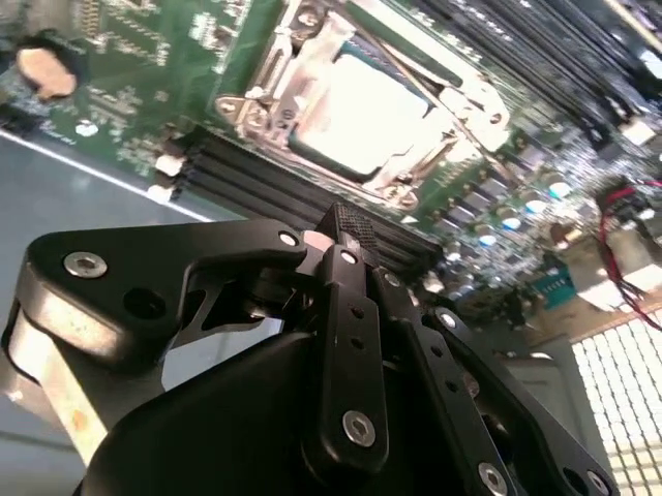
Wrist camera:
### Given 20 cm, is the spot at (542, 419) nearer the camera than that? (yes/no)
yes

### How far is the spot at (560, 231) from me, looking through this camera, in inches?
7.9 in

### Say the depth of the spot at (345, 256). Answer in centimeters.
12.2 cm

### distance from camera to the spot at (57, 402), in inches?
2.6 in

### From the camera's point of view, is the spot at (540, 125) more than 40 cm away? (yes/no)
no

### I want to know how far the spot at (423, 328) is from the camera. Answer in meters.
0.100 m

